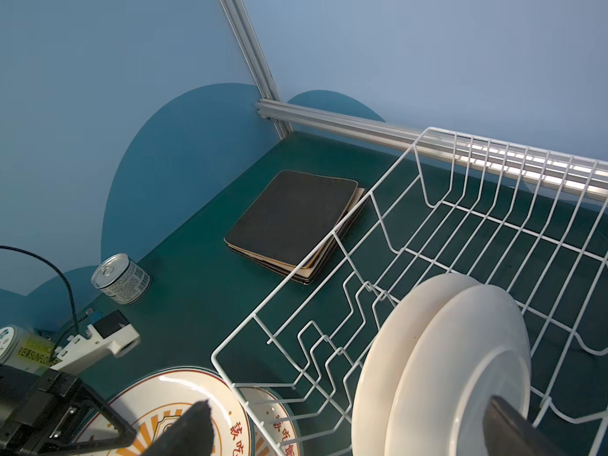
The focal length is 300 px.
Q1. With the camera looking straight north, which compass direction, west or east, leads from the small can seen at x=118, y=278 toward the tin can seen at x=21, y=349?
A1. west

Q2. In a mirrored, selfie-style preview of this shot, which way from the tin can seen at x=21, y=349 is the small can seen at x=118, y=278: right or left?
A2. left

